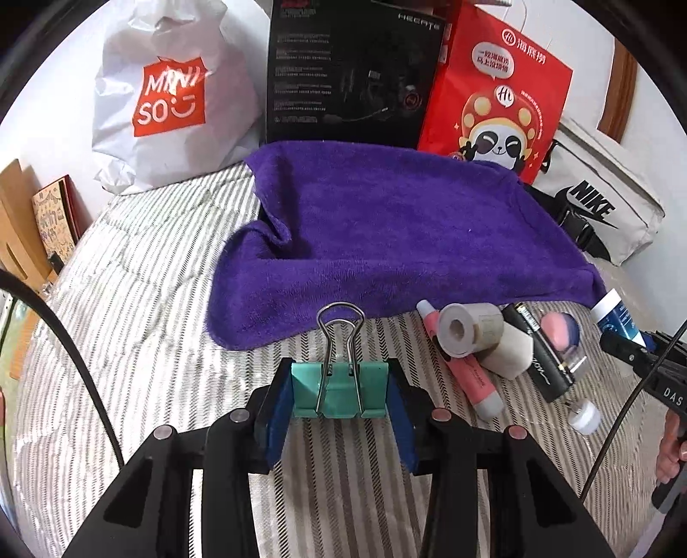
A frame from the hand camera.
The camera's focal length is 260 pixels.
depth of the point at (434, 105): 26.1 cm
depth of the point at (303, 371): 10.8 cm
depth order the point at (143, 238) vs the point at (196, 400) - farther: The point at (143, 238)
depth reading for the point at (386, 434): 12.3 cm
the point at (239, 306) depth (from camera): 13.8 cm
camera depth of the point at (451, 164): 29.0 cm
